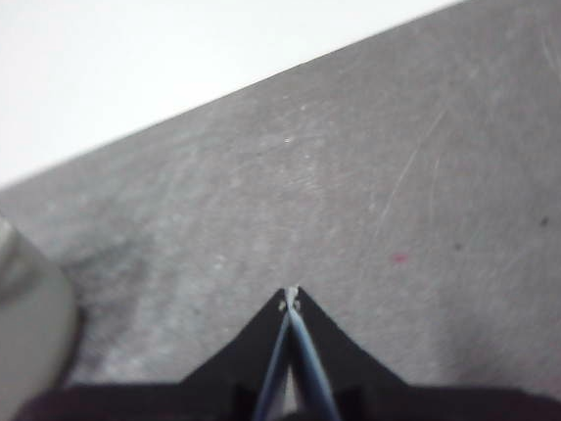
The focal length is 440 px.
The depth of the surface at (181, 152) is 0.64 metres.
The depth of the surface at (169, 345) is 0.32 metres.
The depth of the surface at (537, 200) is 0.28 metres.
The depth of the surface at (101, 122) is 0.82 metres.
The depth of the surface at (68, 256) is 0.52 metres.
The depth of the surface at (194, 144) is 0.64 metres.
